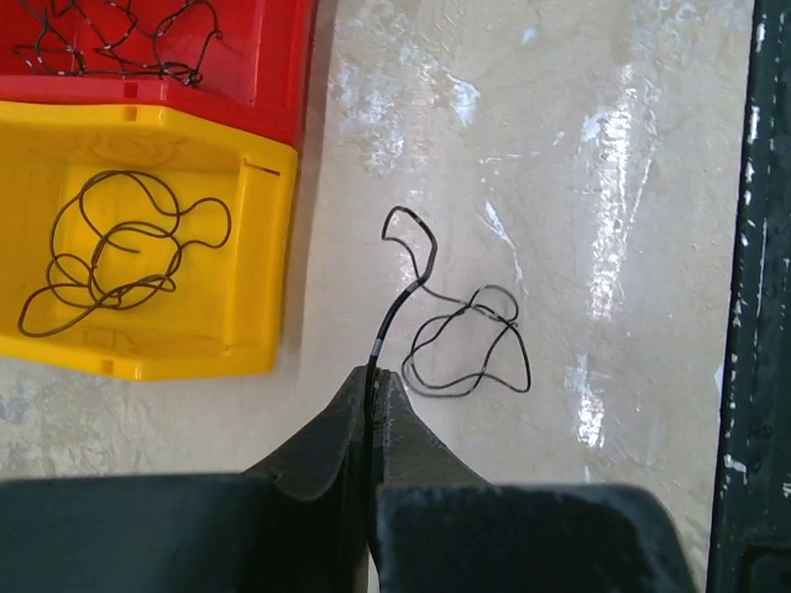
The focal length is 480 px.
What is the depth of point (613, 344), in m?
0.247
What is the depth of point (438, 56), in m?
0.265
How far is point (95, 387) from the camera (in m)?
0.302
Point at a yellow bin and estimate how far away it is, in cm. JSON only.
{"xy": [163, 349], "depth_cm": 23.8}
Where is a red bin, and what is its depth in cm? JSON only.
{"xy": [253, 64], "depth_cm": 23.5}
